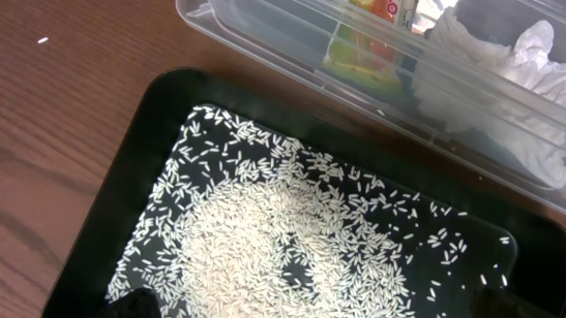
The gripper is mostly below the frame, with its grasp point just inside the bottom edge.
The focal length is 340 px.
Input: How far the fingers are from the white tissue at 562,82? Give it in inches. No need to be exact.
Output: 8 inches
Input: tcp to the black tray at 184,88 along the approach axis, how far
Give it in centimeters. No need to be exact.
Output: 15 centimeters
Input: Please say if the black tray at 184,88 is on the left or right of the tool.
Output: left
